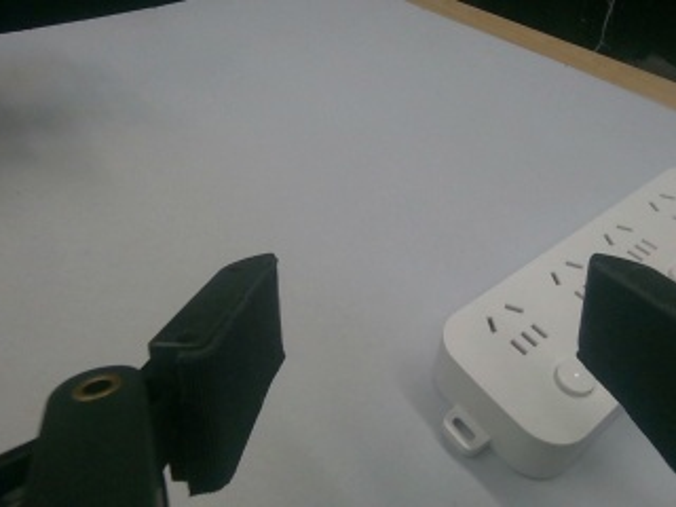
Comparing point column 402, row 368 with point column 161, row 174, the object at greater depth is point column 161, row 174.
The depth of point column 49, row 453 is 5.3 cm.
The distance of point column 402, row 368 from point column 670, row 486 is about 11.4 cm.
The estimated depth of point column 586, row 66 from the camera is 43.7 cm.
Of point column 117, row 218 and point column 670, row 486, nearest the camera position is point column 670, row 486.
